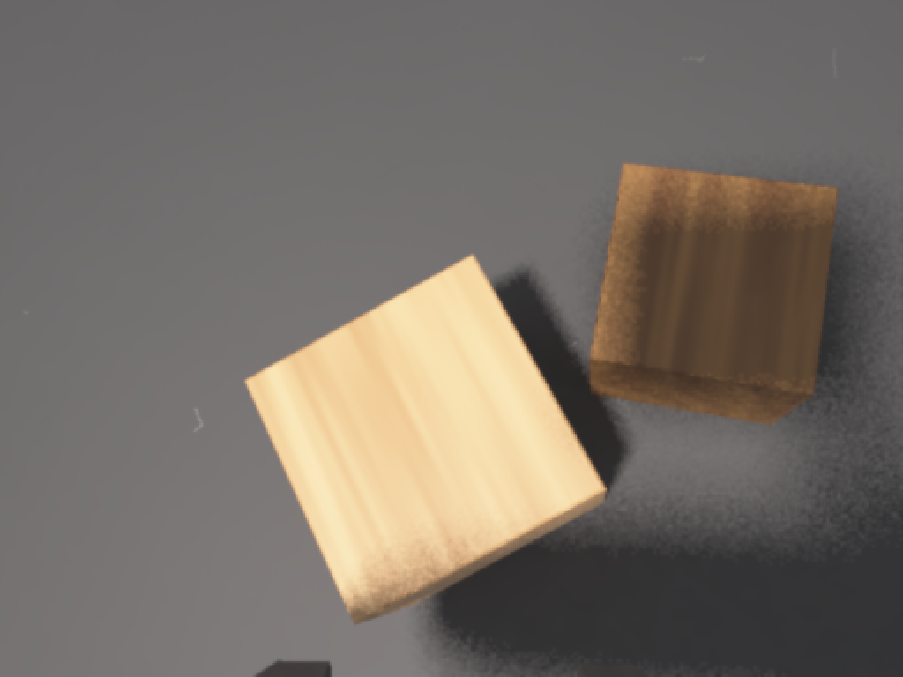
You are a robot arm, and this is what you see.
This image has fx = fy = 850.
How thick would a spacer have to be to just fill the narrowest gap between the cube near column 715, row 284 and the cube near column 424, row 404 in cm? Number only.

1.0

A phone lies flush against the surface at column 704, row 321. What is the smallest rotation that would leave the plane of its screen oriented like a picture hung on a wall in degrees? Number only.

90

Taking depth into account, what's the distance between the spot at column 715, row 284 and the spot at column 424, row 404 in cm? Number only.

5.8

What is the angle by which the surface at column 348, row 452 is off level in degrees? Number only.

0

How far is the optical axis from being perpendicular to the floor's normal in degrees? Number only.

73

